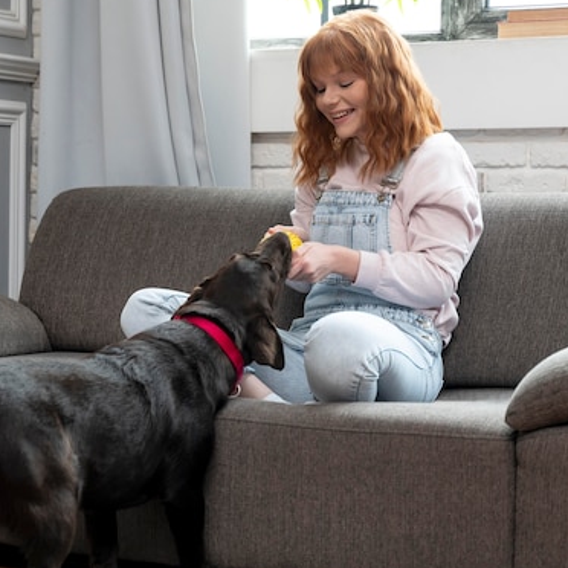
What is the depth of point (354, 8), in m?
3.38
